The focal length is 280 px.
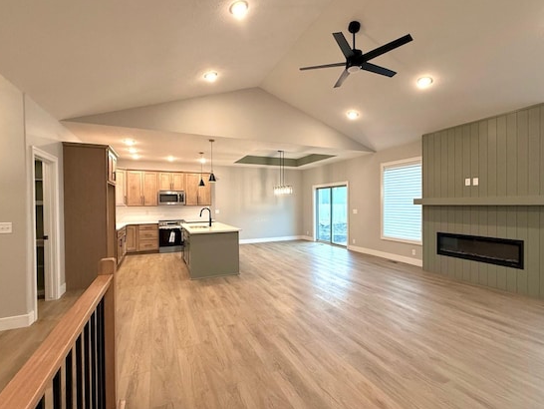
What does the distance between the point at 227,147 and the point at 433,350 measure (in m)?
5.09

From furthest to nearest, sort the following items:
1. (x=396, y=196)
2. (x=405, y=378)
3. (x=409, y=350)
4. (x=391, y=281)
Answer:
1. (x=396, y=196)
2. (x=391, y=281)
3. (x=409, y=350)
4. (x=405, y=378)

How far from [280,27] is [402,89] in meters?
2.26

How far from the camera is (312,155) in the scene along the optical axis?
8.67 m

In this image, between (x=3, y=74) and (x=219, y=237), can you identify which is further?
(x=219, y=237)

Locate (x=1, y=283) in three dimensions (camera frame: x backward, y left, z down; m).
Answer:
(-3.04, 2.96, 0.87)

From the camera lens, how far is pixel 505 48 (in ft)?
10.6

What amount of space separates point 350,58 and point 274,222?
7438 mm

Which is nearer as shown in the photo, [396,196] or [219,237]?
[219,237]

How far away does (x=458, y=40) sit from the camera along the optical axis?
3.27 meters

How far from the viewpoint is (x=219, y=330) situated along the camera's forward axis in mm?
3073

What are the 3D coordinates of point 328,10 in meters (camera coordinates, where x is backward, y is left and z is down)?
(-3.25, -0.66, -2.27)

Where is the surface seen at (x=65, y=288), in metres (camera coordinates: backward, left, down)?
(-4.28, 3.18, 1.30)

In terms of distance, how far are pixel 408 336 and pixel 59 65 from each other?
450 centimetres

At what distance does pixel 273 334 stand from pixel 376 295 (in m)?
1.92

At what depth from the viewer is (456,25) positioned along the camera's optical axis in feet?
10.2

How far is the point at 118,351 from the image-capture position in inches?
104

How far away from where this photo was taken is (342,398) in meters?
2.02

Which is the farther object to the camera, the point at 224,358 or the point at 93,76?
the point at 93,76

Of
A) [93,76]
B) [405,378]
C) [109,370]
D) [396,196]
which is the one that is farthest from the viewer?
[396,196]

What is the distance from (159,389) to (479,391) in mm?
2414

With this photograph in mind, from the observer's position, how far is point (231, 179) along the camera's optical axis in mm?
9313

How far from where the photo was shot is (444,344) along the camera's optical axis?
2.72 m
